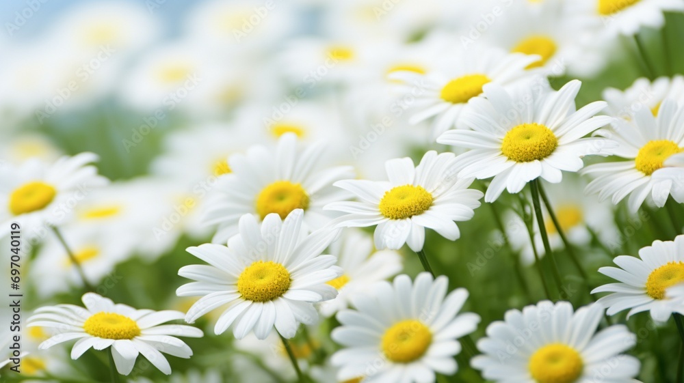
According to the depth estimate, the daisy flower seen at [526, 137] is 33 cm from the camera.
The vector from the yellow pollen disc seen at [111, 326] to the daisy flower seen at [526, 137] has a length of 13 cm.
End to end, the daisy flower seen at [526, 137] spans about 5 cm.
